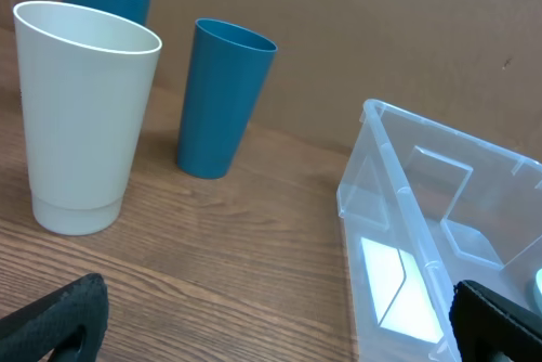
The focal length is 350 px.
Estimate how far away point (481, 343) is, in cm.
8.2
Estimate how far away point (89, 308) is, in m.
0.09
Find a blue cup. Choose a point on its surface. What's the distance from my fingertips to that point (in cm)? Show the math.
Where the fingertips would meet: at (279, 292), depth ≈ 9.5 cm
Blue cup: at (232, 57), depth ≈ 34.0 cm
Forward = object depth − fingertip depth = 34.0 − 9.5 = 24.5 cm
Right of the fingertips ≈ -4.9 cm
Down from the fingertips ≈ -14.0 cm
Total distance = √(forward² + right² + down²) = √(24.5² + (-4.9)² + (-14.0)²) = 28.6 cm
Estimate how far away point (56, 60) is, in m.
0.20
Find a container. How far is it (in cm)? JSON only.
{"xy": [460, 211], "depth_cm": 51.5}
